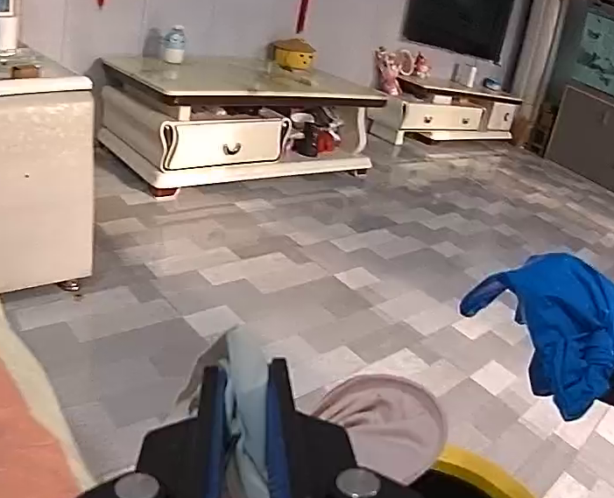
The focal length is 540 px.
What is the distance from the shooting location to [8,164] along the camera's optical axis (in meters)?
1.12

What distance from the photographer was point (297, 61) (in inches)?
109.62

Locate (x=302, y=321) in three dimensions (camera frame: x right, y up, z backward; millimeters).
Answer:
(-11, -211, -1564)

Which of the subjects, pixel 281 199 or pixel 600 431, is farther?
pixel 281 199

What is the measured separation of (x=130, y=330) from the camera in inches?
52.60

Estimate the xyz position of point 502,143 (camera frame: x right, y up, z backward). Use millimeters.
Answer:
(1821, 958, -4698)

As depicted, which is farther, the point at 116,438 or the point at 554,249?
the point at 554,249

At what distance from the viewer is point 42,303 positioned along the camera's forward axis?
133.8cm

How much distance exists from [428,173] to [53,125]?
97.50 inches

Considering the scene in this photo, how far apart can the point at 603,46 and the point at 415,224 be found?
3395mm

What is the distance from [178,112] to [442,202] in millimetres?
1497

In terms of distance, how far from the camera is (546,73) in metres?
4.61

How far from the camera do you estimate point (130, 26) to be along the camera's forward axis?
2.29 meters

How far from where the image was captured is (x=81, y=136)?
1.22 metres

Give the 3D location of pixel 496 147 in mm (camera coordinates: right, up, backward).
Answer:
(1676, 880, -4483)

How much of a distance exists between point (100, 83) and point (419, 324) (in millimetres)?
1768

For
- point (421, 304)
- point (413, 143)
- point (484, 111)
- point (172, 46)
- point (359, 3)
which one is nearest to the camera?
point (421, 304)

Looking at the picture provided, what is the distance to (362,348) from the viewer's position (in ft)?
4.94

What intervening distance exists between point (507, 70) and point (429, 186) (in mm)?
2543

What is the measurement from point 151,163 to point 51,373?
1.14 meters

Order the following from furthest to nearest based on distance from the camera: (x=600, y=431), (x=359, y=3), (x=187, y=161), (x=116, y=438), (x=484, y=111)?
(x=484, y=111) → (x=359, y=3) → (x=187, y=161) → (x=600, y=431) → (x=116, y=438)

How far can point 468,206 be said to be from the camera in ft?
9.34
